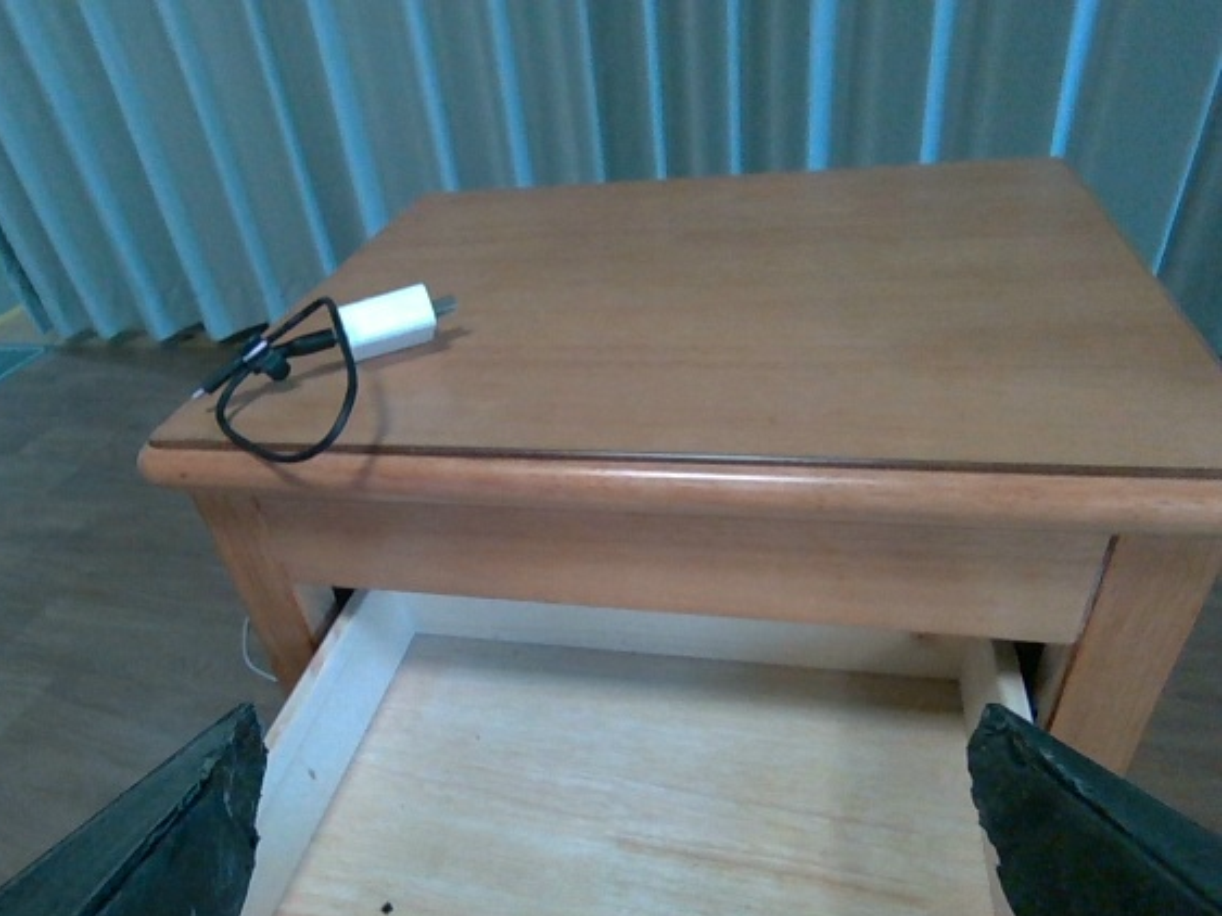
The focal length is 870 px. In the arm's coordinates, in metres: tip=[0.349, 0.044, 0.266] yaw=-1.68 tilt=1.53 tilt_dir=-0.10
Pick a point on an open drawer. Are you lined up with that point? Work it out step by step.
Open drawer: at (337, 719)
Spot straight below the gripper: below the picture
Gap right in the picture ≈ -0.156 m
Gap up in the picture ≈ 0.277 m
Picture right, in the arm's axes = (cos(yaw), sin(yaw)) = (cos(-1.68), sin(-1.68)) = (-0.109, -0.994)
Picture up, in the arm's axes = (-sin(yaw), cos(yaw)) = (0.994, -0.109)
Move = gap right × picture right + gap up × picture up = -0.156 × (-0.109, -0.994) + 0.277 × (0.994, -0.109) = (0.292, 0.125) m
New position = tip + move = (0.349, 0.044) + (0.292, 0.125) = (0.641, 0.169) m
Length of the move = √(0.292² + 0.125²) = 0.318 m
Lined up (within 0.02 m)? 0.318 ≥ 0.02, so no
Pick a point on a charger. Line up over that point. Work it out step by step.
Charger: at (391, 322)
Spot straight below the gripper: below the picture
Gap right in the picture ≈ -0.089 m
Gap up in the picture ≈ 0.356 m
Picture right, in the arm's axes = (cos(yaw), sin(yaw)) = (cos(-1.68), sin(-1.68)) = (-0.109, -0.994)
Picture up, in the arm's axes = (-sin(yaw), cos(yaw)) = (0.994, -0.109)
Move = gap right × picture right + gap up × picture up = -0.089 × (-0.109, -0.994) + 0.356 × (0.994, -0.109) = (0.364, 0.050) m
New position = tip + move = (0.349, 0.044) + (0.364, 0.050) = (0.713, 0.094) m
Length of the move = √(0.364² + 0.050²) = 0.367 m
Lined up already (within 0.02 m)? 0.367 ≥ 0.02, so no
